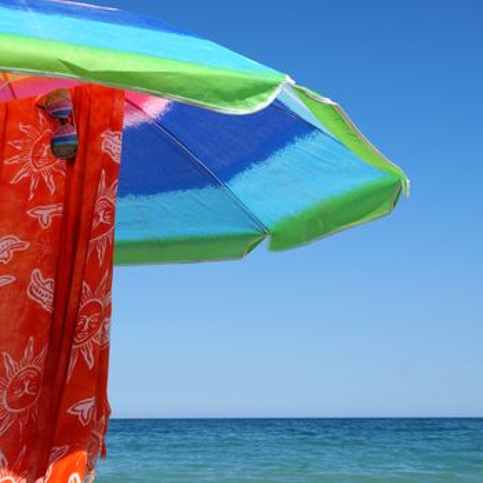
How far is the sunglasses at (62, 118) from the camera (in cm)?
251.2
